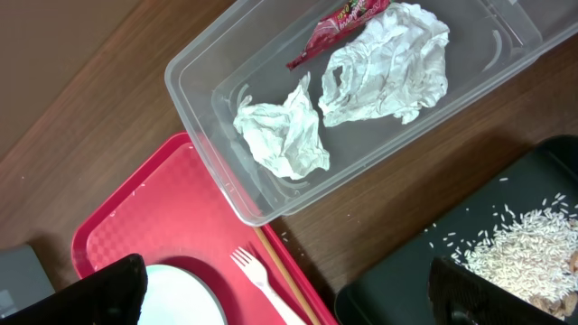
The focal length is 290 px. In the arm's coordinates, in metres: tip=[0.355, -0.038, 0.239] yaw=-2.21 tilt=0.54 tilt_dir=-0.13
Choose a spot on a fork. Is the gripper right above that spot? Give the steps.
Fork: at (249, 264)
Spot straight below the gripper: (348, 201)
Error right in the image ≈ -0.121 m
Error up in the image ≈ -0.082 m
Image right, in the arm's axes = (cos(yaw), sin(yaw)) = (cos(-2.21), sin(-2.21)) = (-0.597, -0.803)
Image up, in the arm's axes = (-sin(yaw), cos(yaw)) = (0.803, -0.597)
Move = error right × image right + error up × image up = -0.121 × (-0.597, -0.803) + (-0.082) × (0.803, -0.597) = (0.006, 0.146) m
Goal = tip + move = (0.355, -0.038) + (0.006, 0.146) = (0.361, 0.108) m
Distance to move = √(0.006² + 0.146²) = 0.146 m
Lined up (within 0.02 m)? 0.146 ≥ 0.02, so no
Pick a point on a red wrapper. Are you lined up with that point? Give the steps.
Red wrapper: at (336, 26)
Spot straight below the gripper: (348, 201)
Error right in the image ≈ -0.011 m
Error up in the image ≈ 0.190 m
Image right, in the arm's axes = (cos(yaw), sin(yaw)) = (cos(-2.21), sin(-2.21)) = (-0.597, -0.803)
Image up, in the arm's axes = (-sin(yaw), cos(yaw)) = (0.803, -0.597)
Move = error right × image right + error up × image up = -0.011 × (-0.597, -0.803) + 0.190 × (0.803, -0.597) = (0.159, -0.105) m
Goal = tip + move = (0.355, -0.038) + (0.159, -0.105) = (0.514, -0.143) m
Distance to move = √(0.159² + (-0.105)²) = 0.191 m
Lined up (within 0.02 m)? 0.191 ≥ 0.02, so no
